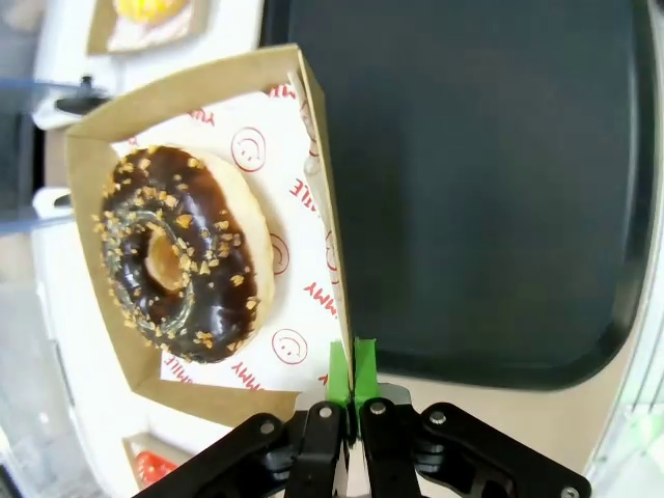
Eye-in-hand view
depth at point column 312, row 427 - 9.3 cm
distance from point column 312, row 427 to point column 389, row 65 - 21.4 cm
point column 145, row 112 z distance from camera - 13.6 cm
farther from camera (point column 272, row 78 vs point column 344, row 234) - Point column 344, row 234
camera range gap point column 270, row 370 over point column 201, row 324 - 3.5 cm
